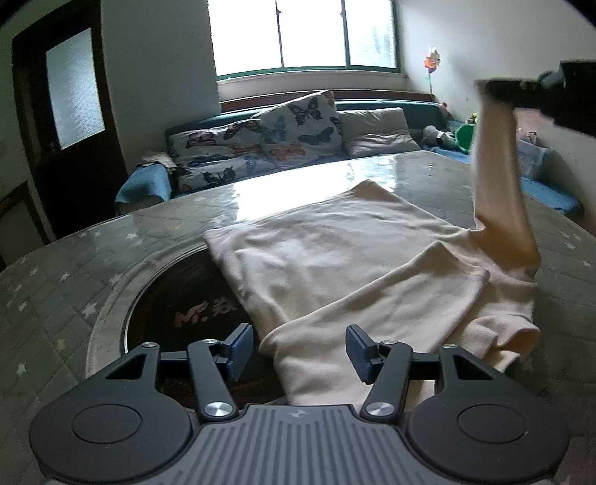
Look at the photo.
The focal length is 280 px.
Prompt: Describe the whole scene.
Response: A cream garment is spread on a table with a star-patterned cover, and one of its sleeves is being held up by a black gripper at the upper right. Another black gripper is open in the foreground. Behind the table are a sofa with cushions, a bright window and a dark door.

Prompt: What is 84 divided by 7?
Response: 12

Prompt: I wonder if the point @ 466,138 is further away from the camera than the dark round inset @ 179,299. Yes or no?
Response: yes

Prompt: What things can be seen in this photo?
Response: A cream garment, a table with a patterned cover and a dark round inset, black grippers, a sofa, cushions, a window and a door.

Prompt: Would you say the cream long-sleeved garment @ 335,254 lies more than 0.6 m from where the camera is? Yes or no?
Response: no

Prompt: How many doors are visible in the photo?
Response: There is one door visible.

